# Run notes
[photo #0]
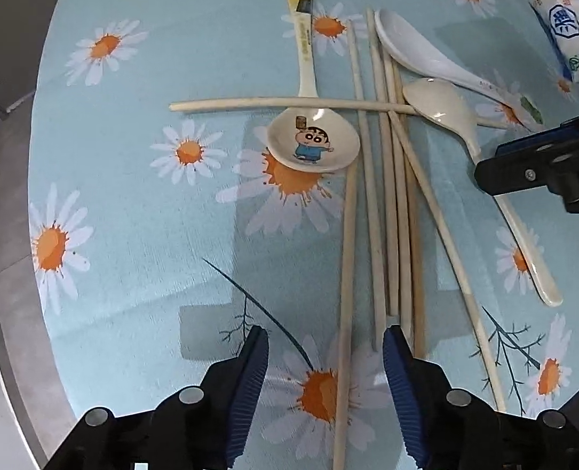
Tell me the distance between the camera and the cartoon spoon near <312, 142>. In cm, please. around 15.7 centimetres
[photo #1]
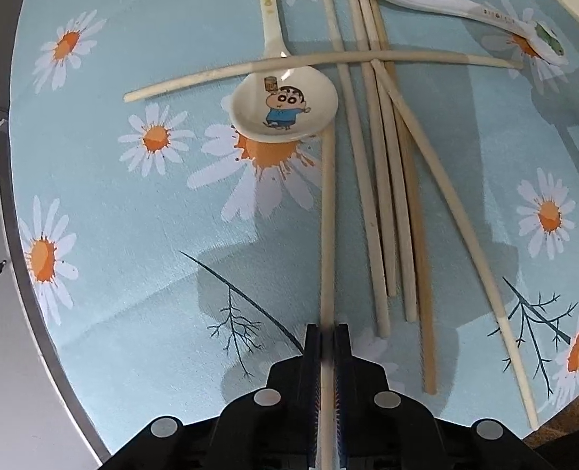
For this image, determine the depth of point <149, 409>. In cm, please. around 13.1 centimetres
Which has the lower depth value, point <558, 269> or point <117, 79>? point <558, 269>
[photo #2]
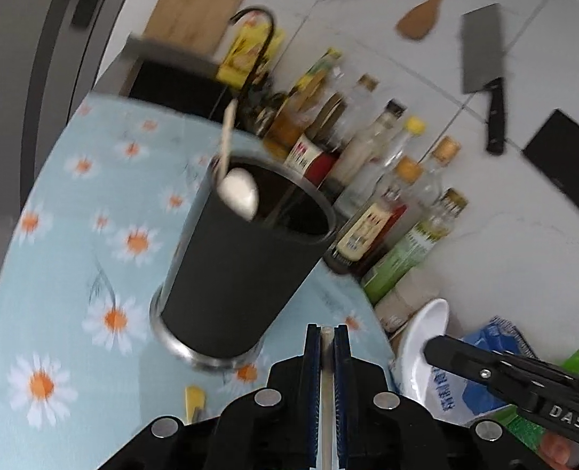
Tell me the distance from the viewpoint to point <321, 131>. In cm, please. around 59.3 centimetres
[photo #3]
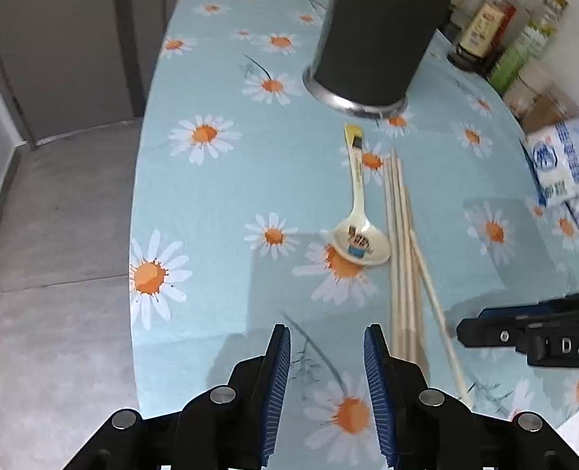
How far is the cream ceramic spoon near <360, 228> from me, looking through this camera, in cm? around 24.1 centimetres
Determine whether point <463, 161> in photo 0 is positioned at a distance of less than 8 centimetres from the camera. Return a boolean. false
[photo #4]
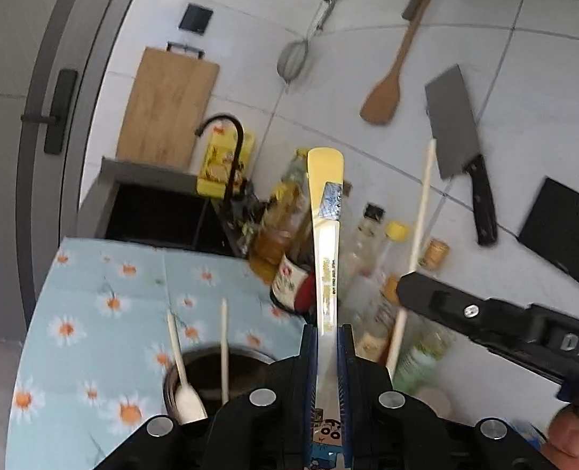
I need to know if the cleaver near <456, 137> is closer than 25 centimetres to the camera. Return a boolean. false
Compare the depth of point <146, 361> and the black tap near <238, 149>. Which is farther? the black tap near <238, 149>
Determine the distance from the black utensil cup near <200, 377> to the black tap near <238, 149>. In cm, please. around 82.6 centimetres
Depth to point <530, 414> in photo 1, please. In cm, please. around 11.3 centimetres
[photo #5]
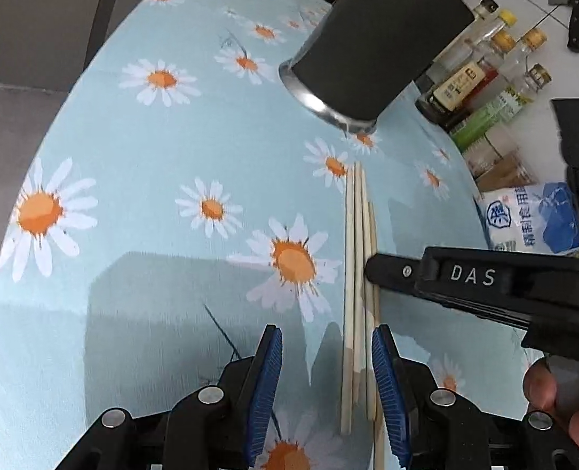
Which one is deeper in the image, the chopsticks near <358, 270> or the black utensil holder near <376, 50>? the black utensil holder
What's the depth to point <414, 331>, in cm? around 19.7 centimetres
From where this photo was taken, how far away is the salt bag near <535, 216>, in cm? around 32.7 centimetres
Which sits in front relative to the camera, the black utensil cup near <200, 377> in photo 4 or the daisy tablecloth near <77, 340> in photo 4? the black utensil cup
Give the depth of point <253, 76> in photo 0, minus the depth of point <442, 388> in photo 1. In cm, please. 4.7 centimetres
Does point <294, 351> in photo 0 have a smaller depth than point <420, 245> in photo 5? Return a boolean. true
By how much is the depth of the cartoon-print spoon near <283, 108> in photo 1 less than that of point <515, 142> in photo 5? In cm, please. 23.8 centimetres
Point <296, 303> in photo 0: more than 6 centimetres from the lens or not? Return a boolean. true
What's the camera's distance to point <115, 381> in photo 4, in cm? around 33.3 centimetres
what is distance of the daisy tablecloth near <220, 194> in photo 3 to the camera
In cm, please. around 24.4 centimetres
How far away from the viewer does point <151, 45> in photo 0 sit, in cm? around 17.1 centimetres
